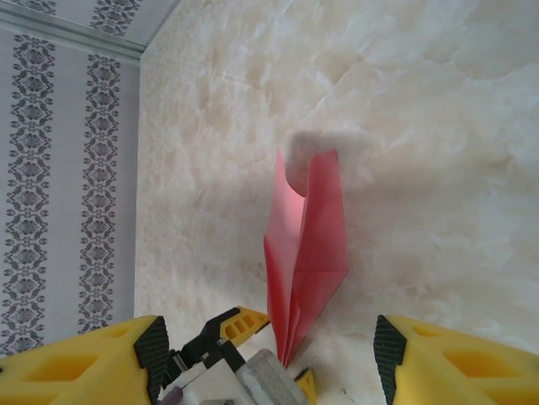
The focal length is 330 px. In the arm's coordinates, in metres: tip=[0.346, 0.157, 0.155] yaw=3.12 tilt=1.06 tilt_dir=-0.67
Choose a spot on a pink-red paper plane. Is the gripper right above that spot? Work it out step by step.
Pink-red paper plane: pixel (305, 253)
Spot straight below the gripper: (490, 287)
Gap right in the picture: about -0.129 m
Gap up in the picture: about 0.015 m
Picture right, in the arm's axes = (cos(yaw), sin(yaw)) = (cos(3.12), sin(3.12)) = (-1.000, 0.022)
Picture up, in the arm's axes = (-sin(yaw), cos(yaw)) = (-0.022, -1.000)
Move = gap right * picture right + gap up * picture up = -0.129 * (-1.000, 0.022) + 0.015 * (-0.022, -1.000) = (0.129, -0.018) m
Goal = tip + move = (0.346, 0.157) + (0.129, -0.018) = (0.475, 0.139) m
Distance to move = sqrt(0.129^2 + (-0.018)^2) = 0.130 m
Lined up (within 0.02 m)? 0.130 >= 0.02, so no
